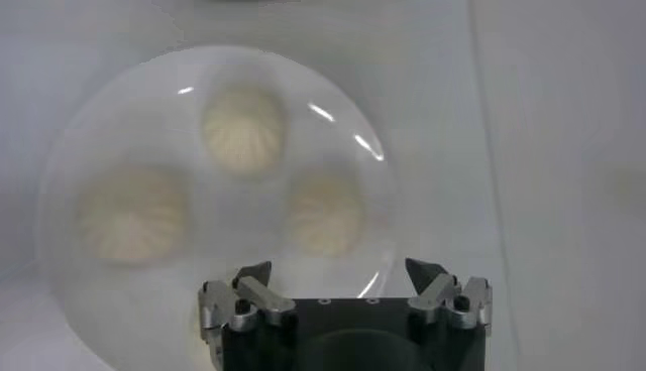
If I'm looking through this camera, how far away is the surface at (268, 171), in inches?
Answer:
Maybe 12.9 in.
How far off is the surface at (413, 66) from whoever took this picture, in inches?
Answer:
Somewhere near 15.8 in.
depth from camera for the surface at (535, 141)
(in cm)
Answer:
It's roughly 44.5 cm from the lens.
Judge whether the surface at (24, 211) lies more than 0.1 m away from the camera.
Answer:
yes
